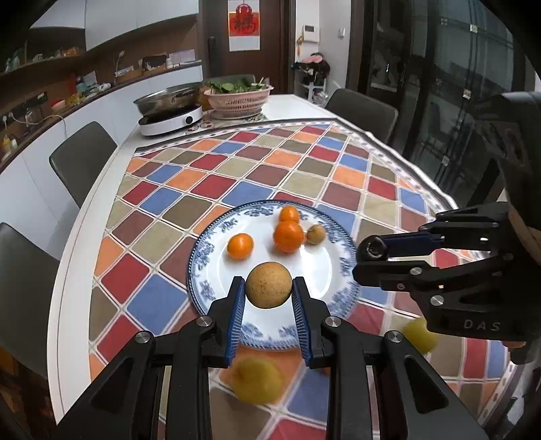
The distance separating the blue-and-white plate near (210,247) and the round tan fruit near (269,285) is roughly 17.5 cm.
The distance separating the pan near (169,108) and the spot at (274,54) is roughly 192.5 cm.
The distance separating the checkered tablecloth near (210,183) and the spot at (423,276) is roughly 37.6 cm.
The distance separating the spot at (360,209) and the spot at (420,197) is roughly 18.4 cm.
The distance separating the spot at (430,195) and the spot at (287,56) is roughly 218.6 cm.
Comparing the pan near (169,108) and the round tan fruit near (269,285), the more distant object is the pan.
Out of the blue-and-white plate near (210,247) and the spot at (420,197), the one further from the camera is the spot at (420,197).
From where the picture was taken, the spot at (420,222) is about 31.3 cm away.
